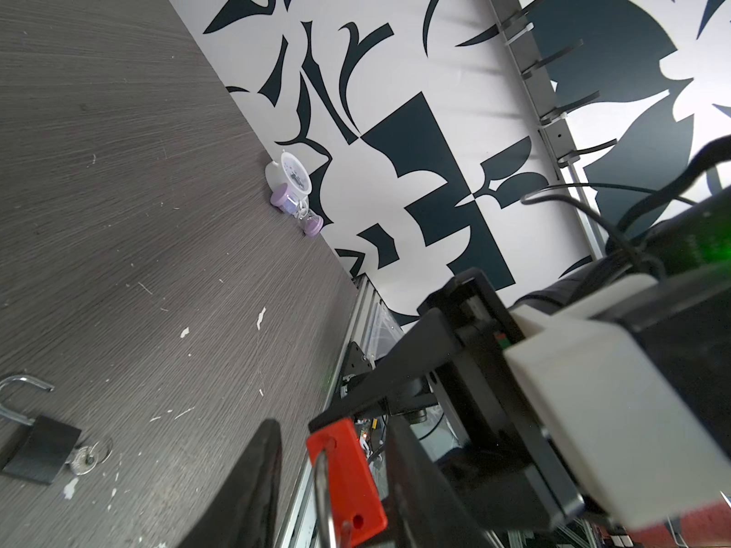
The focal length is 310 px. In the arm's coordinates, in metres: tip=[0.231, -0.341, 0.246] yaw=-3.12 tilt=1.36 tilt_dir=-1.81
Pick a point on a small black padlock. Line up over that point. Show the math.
Small black padlock: at (40, 448)
Where the gripper would land: (328, 439)
Gap right in the image ≈ -0.026 m
Gap up in the image ≈ 0.031 m (measured in the arm's xy plane; from this camera angle, the point appears below the landing spot)
Image right, in the arm's axes = (cos(yaw), sin(yaw)) = (cos(-3.12), sin(-3.12)) = (-1.000, -0.022)
Image up, in the arm's axes = (-sin(yaw), cos(yaw)) = (0.022, -1.000)
Move = gap right × image right + gap up × image up = -0.026 × (-1.000, -0.022) + 0.031 × (0.022, -1.000) = (0.027, -0.030) m
Goal = tip + move = (0.231, -0.341) + (0.027, -0.030) = (0.258, -0.371) m
Distance to move = √(0.027² + (-0.030)²) = 0.040 m
Lined up to begin with (within 0.02 m)? 0.040 ≥ 0.02, so no
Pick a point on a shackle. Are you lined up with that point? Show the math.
Shackle: at (322, 478)
Where the gripper would land: (328, 439)
Gap right in the image ≈ 0.031 m
Gap up in the image ≈ -0.002 m
Image right, in the arm's axes = (cos(yaw), sin(yaw)) = (cos(-3.12), sin(-3.12)) = (-1.000, -0.022)
Image up, in the arm's axes = (-sin(yaw), cos(yaw)) = (0.022, -1.000)
Move = gap right × image right + gap up × image up = 0.031 × (-1.000, -0.022) + (-0.002) × (0.022, -1.000) = (-0.031, 0.001) m
Goal = tip + move = (0.231, -0.341) + (-0.031, 0.001) = (0.200, -0.340) m
Distance to move = √((-0.031)² + 0.001²) = 0.031 m
Lined up (within 0.02 m)? 0.031 ≥ 0.02, so no
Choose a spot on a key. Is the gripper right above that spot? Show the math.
Key: at (86, 459)
Where the gripper would land: (328, 439)
Gap right in the image ≈ 0.004 m
Gap up in the image ≈ 0.031 m (measured in the arm's xy plane; from this camera angle, the point appears below the landing spot)
Image right, in the arm's axes = (cos(yaw), sin(yaw)) = (cos(-3.12), sin(-3.12)) = (-1.000, -0.022)
Image up, in the arm's axes = (-sin(yaw), cos(yaw)) = (0.022, -1.000)
Move = gap right × image right + gap up × image up = 0.004 × (-1.000, -0.022) + 0.031 × (0.022, -1.000) = (-0.003, -0.031) m
Goal = tip + move = (0.231, -0.341) + (-0.003, -0.031) = (0.228, -0.372) m
Distance to move = √((-0.003)² + (-0.031)²) = 0.031 m
Lined up (within 0.02 m)? 0.031 ≥ 0.02, so no
